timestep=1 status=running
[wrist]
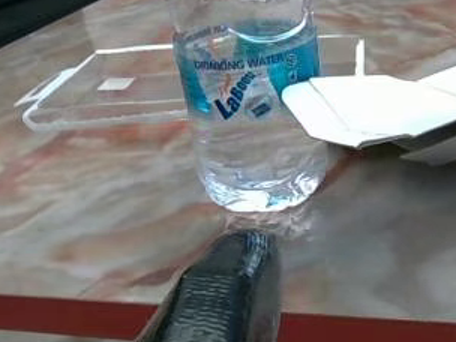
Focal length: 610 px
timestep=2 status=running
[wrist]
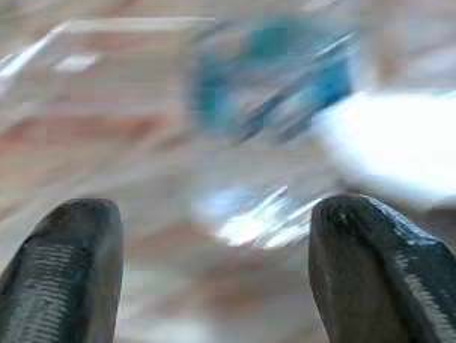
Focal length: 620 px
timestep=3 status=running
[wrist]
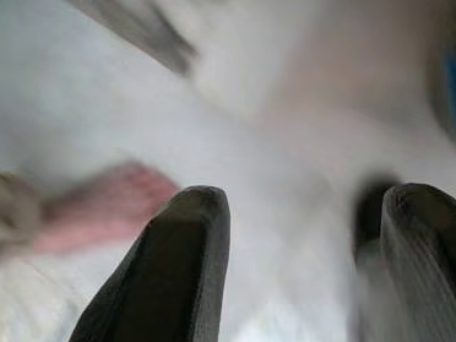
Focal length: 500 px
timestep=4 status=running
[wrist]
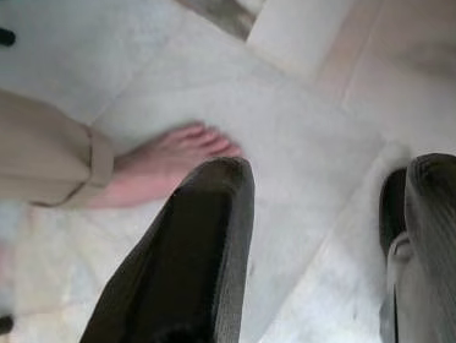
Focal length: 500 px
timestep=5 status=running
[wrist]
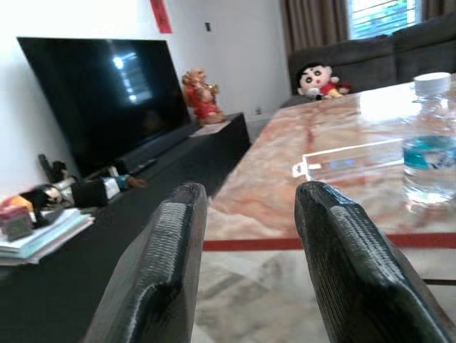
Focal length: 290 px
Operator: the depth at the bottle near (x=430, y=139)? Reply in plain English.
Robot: Maybe 30.3 cm.
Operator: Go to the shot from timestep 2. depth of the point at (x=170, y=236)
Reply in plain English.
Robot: Close to 24.8 cm.
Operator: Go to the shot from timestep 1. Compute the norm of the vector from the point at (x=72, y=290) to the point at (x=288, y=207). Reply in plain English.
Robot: Best guess: 9.4 cm.
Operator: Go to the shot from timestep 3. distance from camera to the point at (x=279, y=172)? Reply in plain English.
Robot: The point at (x=279, y=172) sits about 60.3 cm away.
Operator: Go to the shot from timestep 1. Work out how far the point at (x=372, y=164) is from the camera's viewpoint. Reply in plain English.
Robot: Somewhere near 28.3 cm.
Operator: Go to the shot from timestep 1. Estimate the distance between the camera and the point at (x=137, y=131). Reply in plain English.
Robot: 37.5 cm from the camera.
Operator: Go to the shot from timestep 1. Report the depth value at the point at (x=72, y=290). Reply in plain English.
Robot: 24.4 cm from the camera.
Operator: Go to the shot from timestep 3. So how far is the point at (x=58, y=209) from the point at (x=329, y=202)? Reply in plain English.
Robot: Straight line: 32.8 cm.
